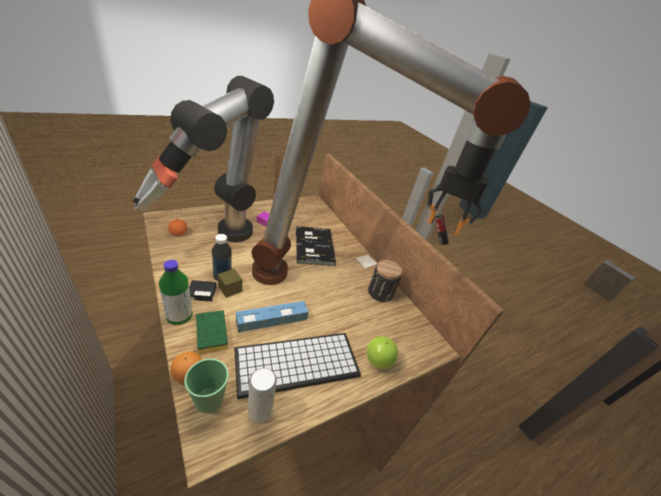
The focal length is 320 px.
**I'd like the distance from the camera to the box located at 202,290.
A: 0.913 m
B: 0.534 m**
A

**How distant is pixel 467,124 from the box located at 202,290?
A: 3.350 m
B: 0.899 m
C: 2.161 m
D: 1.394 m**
C

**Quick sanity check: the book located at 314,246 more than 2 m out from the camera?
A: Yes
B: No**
B

